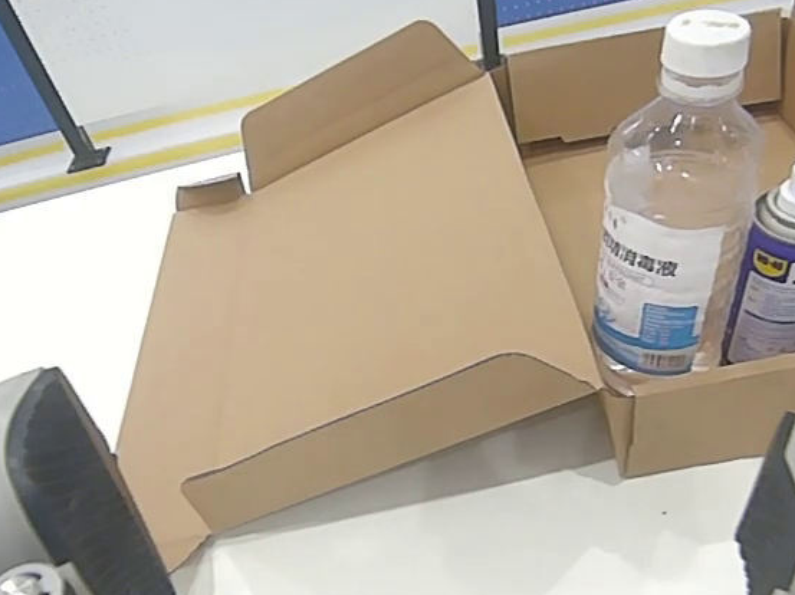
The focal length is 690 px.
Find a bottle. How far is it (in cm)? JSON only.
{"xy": [682, 161], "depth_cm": 26.9}
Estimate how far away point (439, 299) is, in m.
0.37
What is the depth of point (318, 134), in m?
0.51
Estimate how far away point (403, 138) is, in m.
0.48
